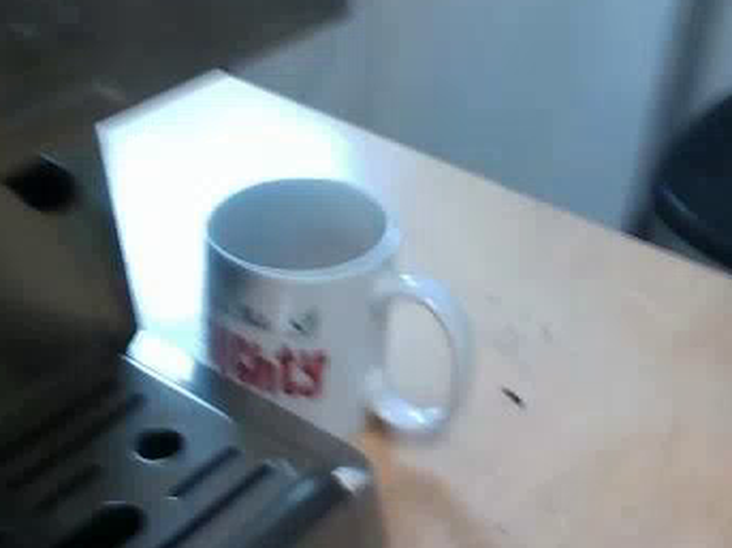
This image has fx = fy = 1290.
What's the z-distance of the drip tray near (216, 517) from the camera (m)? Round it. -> It's about 0.44 m away.
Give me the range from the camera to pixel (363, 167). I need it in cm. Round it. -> The depth is 76 cm.
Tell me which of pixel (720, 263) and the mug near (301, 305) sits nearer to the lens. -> That's the mug near (301, 305).
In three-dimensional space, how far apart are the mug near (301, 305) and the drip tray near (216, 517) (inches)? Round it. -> Estimated: 4 in.
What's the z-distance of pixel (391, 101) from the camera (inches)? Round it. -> Around 63 in.
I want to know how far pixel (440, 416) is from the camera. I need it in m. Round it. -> 0.55 m or so.
